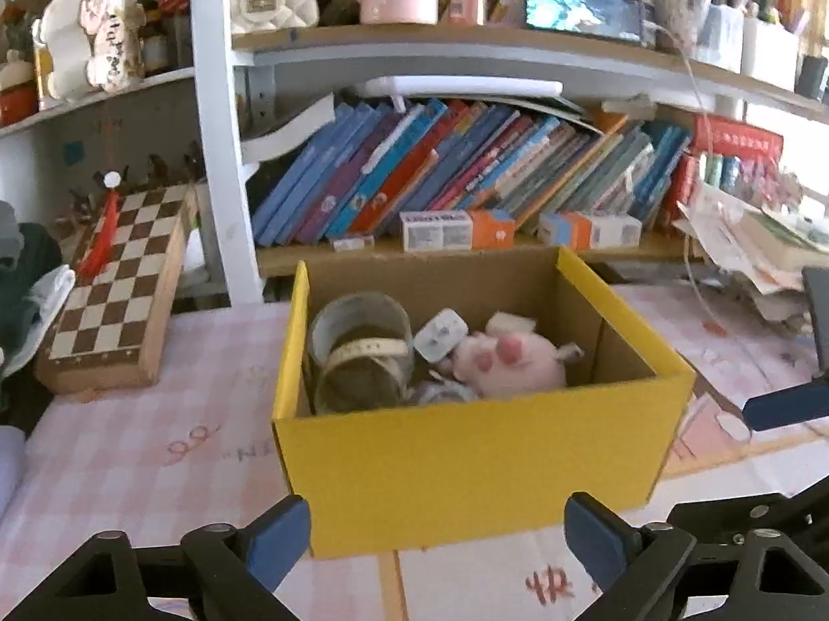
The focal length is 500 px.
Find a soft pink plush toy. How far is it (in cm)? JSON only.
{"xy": [505, 365], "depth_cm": 36.9}
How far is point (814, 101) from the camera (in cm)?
51.1
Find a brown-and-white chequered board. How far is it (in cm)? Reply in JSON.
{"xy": [111, 318], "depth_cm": 43.1}
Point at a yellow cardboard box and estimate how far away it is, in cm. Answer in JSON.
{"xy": [409, 476], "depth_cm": 26.5}
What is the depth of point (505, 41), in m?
0.479
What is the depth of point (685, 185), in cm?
66.1
